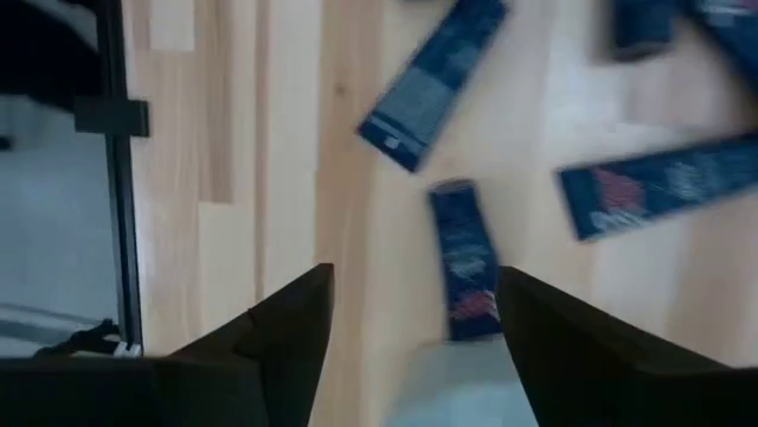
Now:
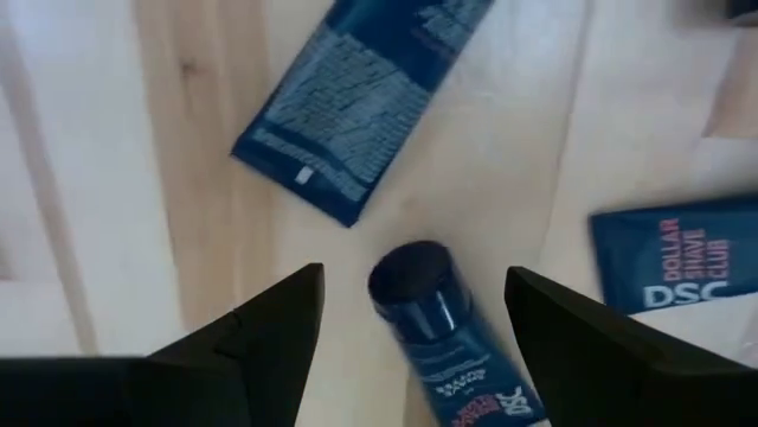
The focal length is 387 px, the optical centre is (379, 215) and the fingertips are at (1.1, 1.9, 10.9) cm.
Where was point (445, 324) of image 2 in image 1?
[461, 217]
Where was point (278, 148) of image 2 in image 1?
[383, 128]
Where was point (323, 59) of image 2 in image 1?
[408, 80]
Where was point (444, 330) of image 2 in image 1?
[461, 222]
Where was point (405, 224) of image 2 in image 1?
[446, 173]
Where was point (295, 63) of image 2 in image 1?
[395, 82]
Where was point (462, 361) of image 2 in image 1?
[470, 243]
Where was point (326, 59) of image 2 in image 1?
[409, 80]
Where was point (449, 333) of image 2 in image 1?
[464, 224]
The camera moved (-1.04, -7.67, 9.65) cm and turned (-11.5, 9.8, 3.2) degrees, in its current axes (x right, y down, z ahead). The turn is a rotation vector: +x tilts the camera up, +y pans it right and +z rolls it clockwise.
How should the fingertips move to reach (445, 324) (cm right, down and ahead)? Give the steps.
In image 1: (461, 217)
Lens distortion: small
Without the rotation = (461, 217) rotated by (11.5, -9.8, -3.2) degrees = (392, 136)
Parallax in y = 136 − 324 = -188 px
Pixels from centre = 136 − 215 = -79 px
Depth = (focal length × move down − pixels from centre × move ahead) ÷ parallax = (387 × (-7.67) − (-79) × 9.65) ÷ (-188) = (-2968.29 − (-762.35)) ÷ (-188) = -2205.94 ÷ (-188) = 11.7 cm
Right of the camera = (x − centre x) × depth ÷ focal length = (445 − 379) × 11.7 ÷ 387 = 2.0 cm
Down from the camera = (y − centre y) × depth ÷ focal length = (324 − 215) × 11.7 ÷ 387 = 3.3 cm
From the fingertips = (right, down, depth) − fingertips = (2.0, 3.3, 11.7) − (1.1, 1.9, 10.9) = (0.9, 1.4, 0.8) cm
Would closing now pinch that exact spot? maybe
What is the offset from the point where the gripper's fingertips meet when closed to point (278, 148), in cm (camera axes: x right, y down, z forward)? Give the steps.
In image 1: (383, 128)
Lens distortion: small
Without the rotation = (383, 128) rotated by (11.5, -9.8, -3.2) degrees = (306, 41)
Parallax in y = 41 − 148 = -107 px
Pixels from centre = 41 − 215 = -174 px
Depth = (focal length × move down − pixels from centre × move ahead) ÷ parallax = (387 × (-7.67) − (-174) × 9.65) ÷ (-107) = (-2968.29 − (-1679.1)) ÷ (-107) = -1289.19 ÷ (-107) = 12.0 cm
Right of the camera = (x − centre x) × depth ÷ focal length = (278 − 379) × 12.0 ÷ 387 = -3.1 cm
Down from the camera = (y − centre y) × depth ÷ focal length = (148 − 215) × 12.0 ÷ 387 = -2.1 cm
From the fingertips = (right, down, depth) − fingertips = (-3.1, -2.1, 12.0) − (1.1, 1.9, 10.9) = (-4.2, -4.0, 1.1) cm
Would closing now pinch that exact spot? no
